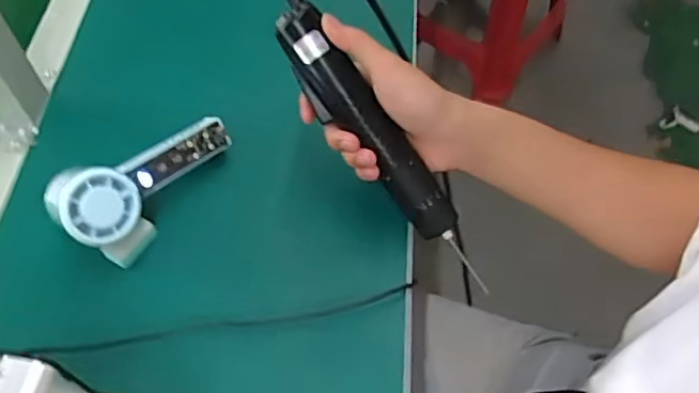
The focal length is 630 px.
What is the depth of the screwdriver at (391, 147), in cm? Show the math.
Edges: (285, 12), (483, 290)
Physical span across the line of sight ≈ 25.7 cm
Span in pixels = sqrt((483 - 285)^2 + (290 - 12)^2) = 341 px
Distance = focal length * physical span / span in pixels = 630 * 25.7 / 341 = 47.5 cm
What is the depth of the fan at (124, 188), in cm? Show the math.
Edges: (217, 117), (103, 256)
Physical span across the line of sight ≈ 14.7 cm
Span in pixels = sqrt((217 - 103)^2 + (256 - 117)^2) = 180 px
Distance = focal length * physical span / span in pixels = 630 * 14.7 / 180 = 51.5 cm
